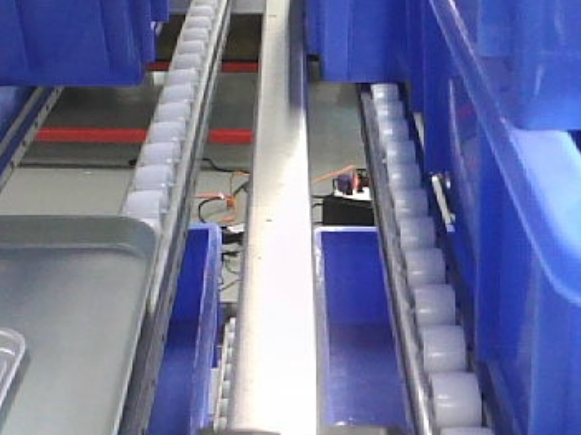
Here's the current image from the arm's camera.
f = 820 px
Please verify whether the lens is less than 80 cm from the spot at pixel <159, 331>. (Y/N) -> Y
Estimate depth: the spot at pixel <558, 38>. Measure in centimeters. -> Approximately 24.9 cm
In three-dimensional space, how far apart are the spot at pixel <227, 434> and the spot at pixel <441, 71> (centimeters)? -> Approximately 45.0 cm
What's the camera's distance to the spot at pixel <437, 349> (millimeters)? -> Approximately 413 mm
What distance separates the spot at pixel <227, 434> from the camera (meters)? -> Approximately 0.104 m
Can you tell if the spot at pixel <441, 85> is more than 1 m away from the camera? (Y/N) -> N
